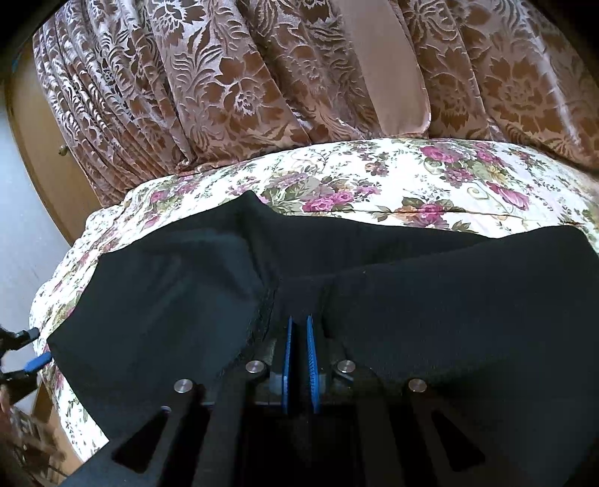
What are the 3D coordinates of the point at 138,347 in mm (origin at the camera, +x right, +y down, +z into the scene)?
(-130, 70, 146)

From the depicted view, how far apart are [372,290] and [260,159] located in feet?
1.34

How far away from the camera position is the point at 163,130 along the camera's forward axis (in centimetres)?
45.6

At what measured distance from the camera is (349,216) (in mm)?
220

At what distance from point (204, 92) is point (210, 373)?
50.7cm

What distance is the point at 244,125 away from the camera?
425mm

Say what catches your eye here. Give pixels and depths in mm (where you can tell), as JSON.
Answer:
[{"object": "brown patterned curtain", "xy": [243, 86], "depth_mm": 353}, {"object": "wooden cabinet door", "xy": [40, 157]}, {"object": "floral bedsheet", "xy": [374, 175], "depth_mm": 276}, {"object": "black pants", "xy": [430, 311]}]

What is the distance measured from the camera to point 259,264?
6.14 inches

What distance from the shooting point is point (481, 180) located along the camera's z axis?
22.0cm

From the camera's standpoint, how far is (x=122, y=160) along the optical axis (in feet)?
1.70

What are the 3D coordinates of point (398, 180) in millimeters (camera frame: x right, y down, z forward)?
(125, -99, 254)

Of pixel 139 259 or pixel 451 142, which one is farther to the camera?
pixel 451 142

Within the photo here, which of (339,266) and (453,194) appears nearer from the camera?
(339,266)

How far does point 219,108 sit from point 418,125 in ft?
1.32

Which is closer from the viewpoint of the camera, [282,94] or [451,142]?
[451,142]

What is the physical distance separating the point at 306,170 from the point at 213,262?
0.743 ft

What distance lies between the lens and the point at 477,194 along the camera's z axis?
0.661 ft

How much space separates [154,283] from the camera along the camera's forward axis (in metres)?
0.18
